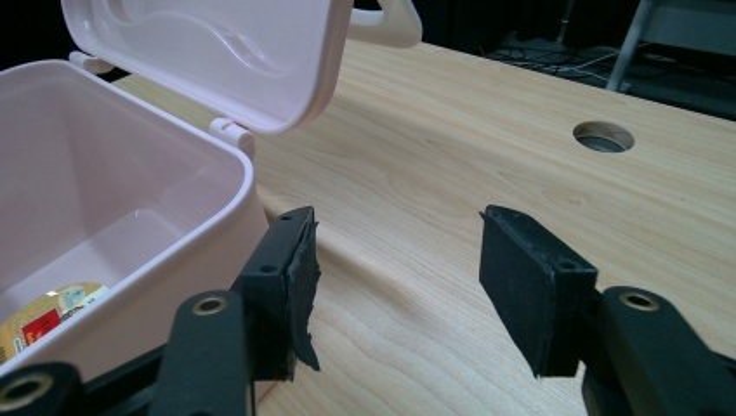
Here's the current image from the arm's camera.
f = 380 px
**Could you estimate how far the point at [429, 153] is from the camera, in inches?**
Depth: 13.5 inches.

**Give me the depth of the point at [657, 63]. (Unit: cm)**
Looks like 167.2 centimetres.

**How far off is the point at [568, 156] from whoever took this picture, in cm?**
32.3 centimetres or so.

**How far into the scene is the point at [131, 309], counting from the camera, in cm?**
Looks like 11.1 centimetres.

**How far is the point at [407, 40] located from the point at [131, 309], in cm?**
It's about 19.4 centimetres.

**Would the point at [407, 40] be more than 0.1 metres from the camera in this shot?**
Yep

